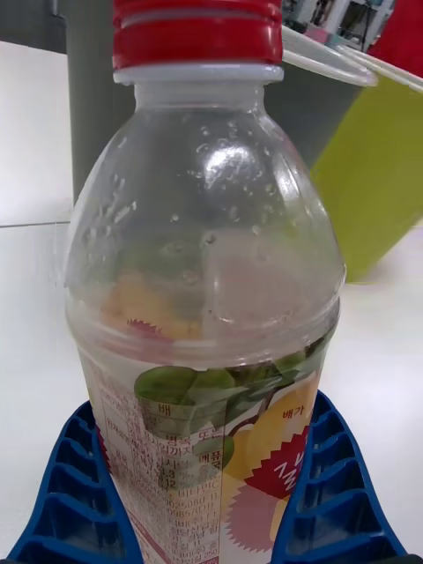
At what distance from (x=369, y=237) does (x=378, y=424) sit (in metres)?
0.21

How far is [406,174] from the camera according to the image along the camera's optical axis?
34.3 centimetres

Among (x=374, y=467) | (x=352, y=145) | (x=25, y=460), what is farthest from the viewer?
(x=352, y=145)

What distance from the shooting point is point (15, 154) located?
0.43 meters

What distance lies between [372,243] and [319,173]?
10.7 cm

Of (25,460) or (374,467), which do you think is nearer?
(25,460)

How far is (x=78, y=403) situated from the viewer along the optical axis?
0.796ft

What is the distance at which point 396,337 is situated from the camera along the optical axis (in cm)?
41.0

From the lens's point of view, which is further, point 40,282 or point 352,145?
point 352,145

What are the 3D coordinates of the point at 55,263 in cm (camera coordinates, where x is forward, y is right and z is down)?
(33.0, -14.8, -2.0)

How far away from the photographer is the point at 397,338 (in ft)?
1.34

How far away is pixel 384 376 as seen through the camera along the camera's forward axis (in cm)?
35.6

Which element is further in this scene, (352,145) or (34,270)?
(352,145)

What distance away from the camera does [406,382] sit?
0.36 meters

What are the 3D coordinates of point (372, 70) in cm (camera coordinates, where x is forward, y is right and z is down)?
(31.2, 14.7, -19.4)

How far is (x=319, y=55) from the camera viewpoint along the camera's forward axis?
0.28 metres

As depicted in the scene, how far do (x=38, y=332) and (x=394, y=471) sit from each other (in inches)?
12.13

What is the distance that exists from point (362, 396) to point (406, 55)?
874 mm

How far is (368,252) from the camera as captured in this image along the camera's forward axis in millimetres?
423

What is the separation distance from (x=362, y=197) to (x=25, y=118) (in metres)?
0.48

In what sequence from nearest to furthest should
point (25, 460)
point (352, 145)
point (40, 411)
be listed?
point (25, 460)
point (40, 411)
point (352, 145)

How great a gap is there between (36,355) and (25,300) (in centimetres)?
5.7

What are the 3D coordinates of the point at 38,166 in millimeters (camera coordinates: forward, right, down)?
(429, -215, -147)
